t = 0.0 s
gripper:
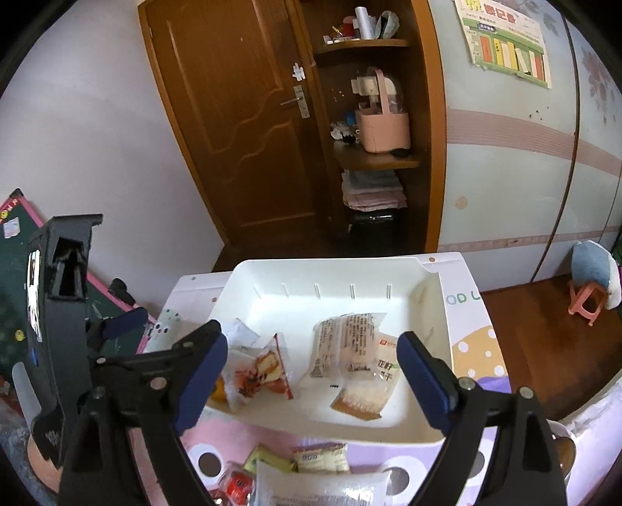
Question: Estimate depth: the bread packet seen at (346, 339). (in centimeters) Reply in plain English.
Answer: 29.4 cm, roughly.

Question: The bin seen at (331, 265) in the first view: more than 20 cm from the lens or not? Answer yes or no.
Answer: Yes.

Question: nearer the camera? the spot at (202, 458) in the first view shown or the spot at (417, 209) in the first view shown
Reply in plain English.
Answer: Going with the spot at (202, 458) in the first view shown.

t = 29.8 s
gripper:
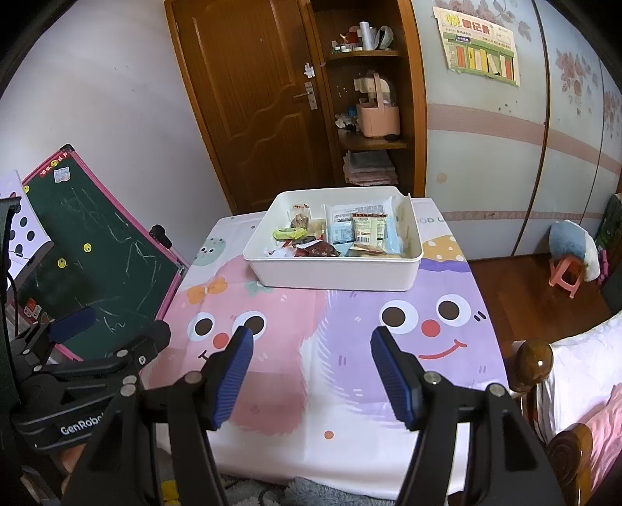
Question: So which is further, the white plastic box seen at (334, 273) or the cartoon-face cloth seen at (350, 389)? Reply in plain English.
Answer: Probably the white plastic box.

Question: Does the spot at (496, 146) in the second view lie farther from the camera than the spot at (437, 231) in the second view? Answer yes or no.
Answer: Yes.

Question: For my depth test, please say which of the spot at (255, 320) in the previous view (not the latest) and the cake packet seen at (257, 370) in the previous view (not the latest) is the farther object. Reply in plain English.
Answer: The spot at (255, 320) in the previous view (not the latest) is deeper.

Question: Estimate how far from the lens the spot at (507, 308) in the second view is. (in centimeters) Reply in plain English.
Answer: It's 97.5 cm away.

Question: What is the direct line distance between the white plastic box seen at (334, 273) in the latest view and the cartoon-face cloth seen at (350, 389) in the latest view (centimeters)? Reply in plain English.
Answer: The distance is about 18.8 cm.

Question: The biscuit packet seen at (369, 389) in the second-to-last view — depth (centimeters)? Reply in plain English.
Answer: About 26.6 cm.

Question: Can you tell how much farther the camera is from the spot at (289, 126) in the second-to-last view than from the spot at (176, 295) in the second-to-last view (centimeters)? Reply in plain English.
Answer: Just about 62.8 cm.

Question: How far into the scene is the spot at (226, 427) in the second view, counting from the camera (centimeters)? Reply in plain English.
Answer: Estimated at 28.3 cm.

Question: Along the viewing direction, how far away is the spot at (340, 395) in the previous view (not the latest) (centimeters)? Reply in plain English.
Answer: Its depth is about 27.6 cm.

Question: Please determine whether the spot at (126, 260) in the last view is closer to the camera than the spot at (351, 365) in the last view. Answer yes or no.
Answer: No.

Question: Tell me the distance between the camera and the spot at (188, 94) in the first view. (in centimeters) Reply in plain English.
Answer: 96.4 cm from the camera.

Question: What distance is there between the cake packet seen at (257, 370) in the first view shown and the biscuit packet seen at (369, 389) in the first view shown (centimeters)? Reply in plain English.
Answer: Straight line: 14.4 cm.

